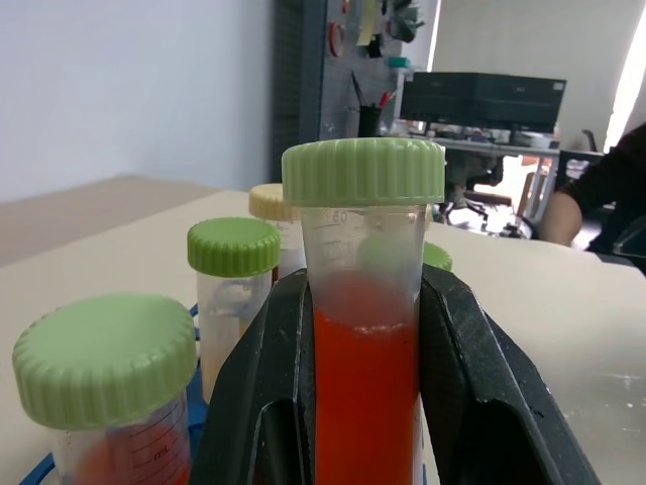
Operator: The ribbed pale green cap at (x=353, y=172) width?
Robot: 1.2 cm
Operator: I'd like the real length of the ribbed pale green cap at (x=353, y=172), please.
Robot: 3.1 cm
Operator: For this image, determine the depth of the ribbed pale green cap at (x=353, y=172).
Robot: 7.0 cm
